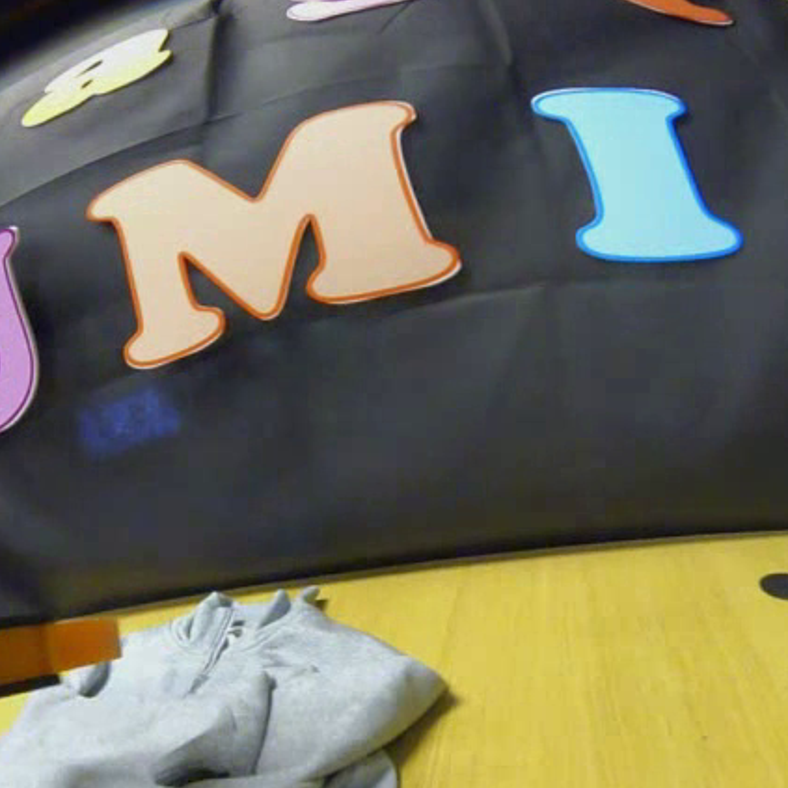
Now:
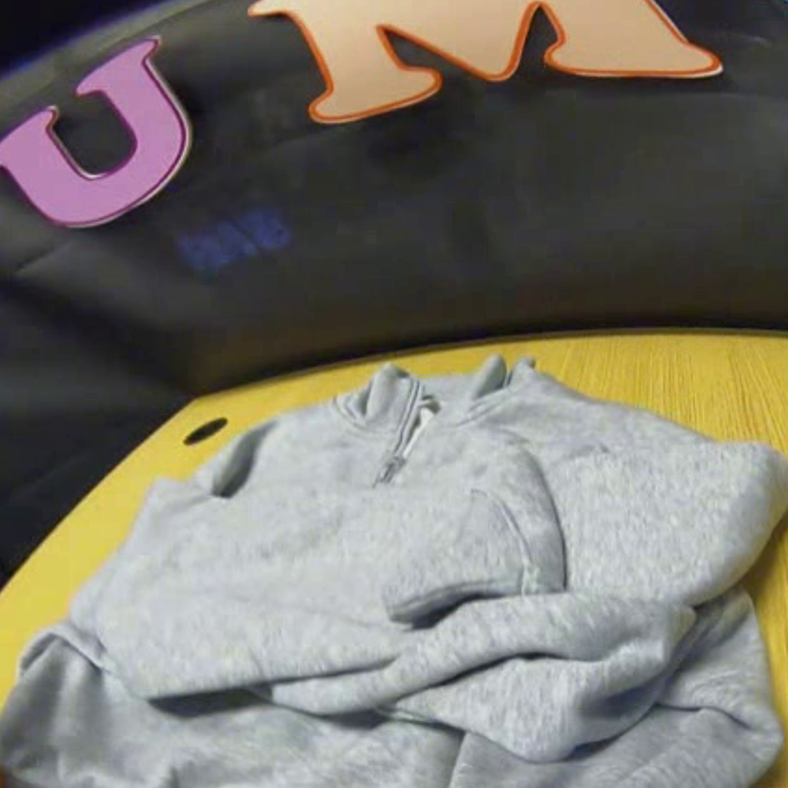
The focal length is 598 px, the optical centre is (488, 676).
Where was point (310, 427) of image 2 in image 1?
[150, 645]
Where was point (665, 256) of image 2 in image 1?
[409, 500]
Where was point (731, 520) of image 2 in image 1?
[357, 718]
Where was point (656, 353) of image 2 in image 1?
[407, 581]
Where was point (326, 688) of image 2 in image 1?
out of view
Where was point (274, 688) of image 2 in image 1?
out of view
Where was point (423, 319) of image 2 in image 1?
[239, 559]
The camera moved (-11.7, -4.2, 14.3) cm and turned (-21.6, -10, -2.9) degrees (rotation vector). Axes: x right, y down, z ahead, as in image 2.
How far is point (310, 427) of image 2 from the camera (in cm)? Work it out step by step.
In image 1: (150, 645)
Lens distortion: too large to triangulate
Depth ≈ 44.6 cm
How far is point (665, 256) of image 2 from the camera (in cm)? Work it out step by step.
In image 1: (409, 500)
Lens distortion: too large to triangulate
Depth ≈ 36.4 cm
